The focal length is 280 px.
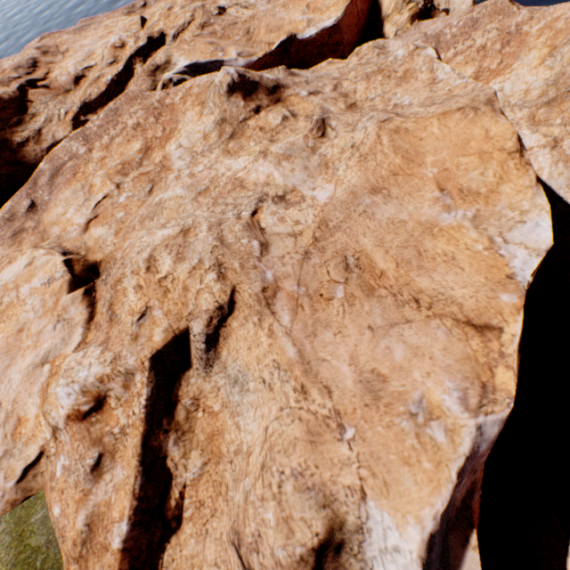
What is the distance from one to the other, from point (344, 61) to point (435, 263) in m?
24.8

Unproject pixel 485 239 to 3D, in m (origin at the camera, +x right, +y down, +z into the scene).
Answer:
(9.11, -2.08, 12.93)

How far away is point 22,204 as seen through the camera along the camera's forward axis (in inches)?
904

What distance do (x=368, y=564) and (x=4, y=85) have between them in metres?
54.4

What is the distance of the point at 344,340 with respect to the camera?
11.9m

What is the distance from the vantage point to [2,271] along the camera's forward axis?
1902cm

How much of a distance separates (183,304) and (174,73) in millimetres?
25244

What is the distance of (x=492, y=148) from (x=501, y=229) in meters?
4.36

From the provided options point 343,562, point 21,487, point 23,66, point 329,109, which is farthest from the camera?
point 23,66

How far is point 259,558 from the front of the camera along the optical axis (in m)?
8.85

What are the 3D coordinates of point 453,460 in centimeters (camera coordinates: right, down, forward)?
(533, 553, 900)

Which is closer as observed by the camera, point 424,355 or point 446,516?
point 446,516

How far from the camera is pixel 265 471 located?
31.2 ft

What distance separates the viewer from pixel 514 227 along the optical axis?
42.0 feet

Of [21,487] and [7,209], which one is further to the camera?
[7,209]

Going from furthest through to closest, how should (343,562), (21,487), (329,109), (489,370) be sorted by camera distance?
1. (329,109)
2. (21,487)
3. (489,370)
4. (343,562)

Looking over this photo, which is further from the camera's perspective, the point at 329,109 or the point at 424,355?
the point at 329,109

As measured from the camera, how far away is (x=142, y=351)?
12.9m

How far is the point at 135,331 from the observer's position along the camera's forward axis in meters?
13.4

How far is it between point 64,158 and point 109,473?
25036 mm

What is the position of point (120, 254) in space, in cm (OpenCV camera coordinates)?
(-1040, -194, 1803)

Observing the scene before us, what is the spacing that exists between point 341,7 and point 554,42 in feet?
68.1

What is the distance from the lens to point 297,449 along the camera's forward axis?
9.53 metres
